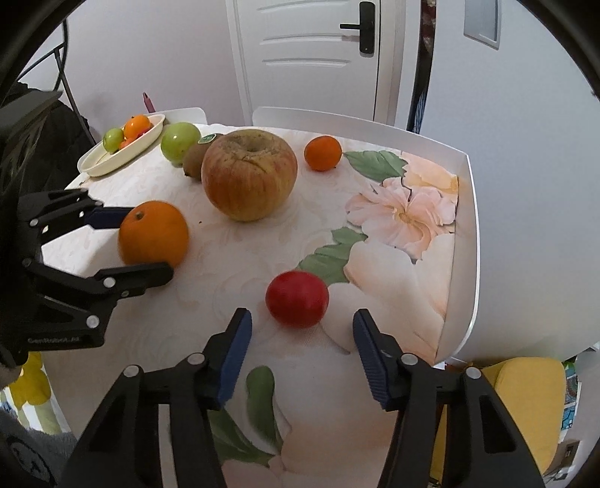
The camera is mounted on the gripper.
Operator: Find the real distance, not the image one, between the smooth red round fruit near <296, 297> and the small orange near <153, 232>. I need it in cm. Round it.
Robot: About 10cm, straight-line.
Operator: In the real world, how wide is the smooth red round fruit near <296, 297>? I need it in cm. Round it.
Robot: Somewhere near 3cm.
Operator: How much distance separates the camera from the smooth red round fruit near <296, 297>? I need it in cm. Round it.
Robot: I'd estimate 11cm.
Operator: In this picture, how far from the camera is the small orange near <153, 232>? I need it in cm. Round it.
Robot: The camera is 13cm from the small orange near <153, 232>.
